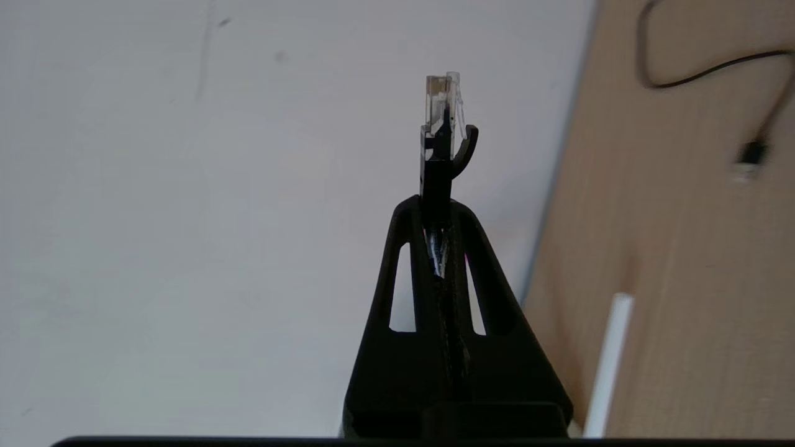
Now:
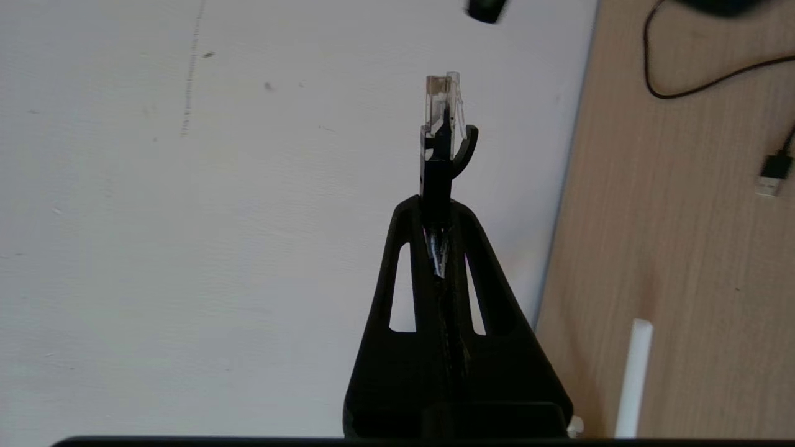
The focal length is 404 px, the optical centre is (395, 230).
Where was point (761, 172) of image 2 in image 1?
[741, 159]
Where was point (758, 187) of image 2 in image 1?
[736, 173]
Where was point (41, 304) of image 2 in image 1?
[59, 255]
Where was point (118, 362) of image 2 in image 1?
[131, 314]
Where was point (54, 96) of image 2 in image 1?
[75, 55]
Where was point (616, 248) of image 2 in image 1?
[602, 229]
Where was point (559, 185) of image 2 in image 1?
[551, 168]
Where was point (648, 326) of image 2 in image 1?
[628, 299]
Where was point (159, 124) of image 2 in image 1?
[175, 88]
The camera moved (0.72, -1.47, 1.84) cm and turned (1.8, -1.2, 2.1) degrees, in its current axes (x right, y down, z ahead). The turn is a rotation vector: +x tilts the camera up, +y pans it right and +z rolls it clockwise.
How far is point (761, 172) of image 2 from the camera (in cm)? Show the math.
Match in image 1: (741, 159)
Lens distortion: too large to triangulate
Depth by eye ≈ 30.8 cm
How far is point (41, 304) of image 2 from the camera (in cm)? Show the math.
Match in image 1: (59, 255)
Lens distortion: small
With the camera's turn undone = (59, 255) rotated by (-1.8, 1.2, -2.1) degrees = (73, 279)
Disparity in x = 73 - 41 = 32 px
Pixels from centre = 73 - 395 = -322 px
Depth = (focal length * move right - pixels from centre * move ahead) / disparity = (404 * 0.72 - (-322) * 1.84) / 32 = (290.88 - (-592.48)) / 32 = 883.36 / 32 = 27.6 cm
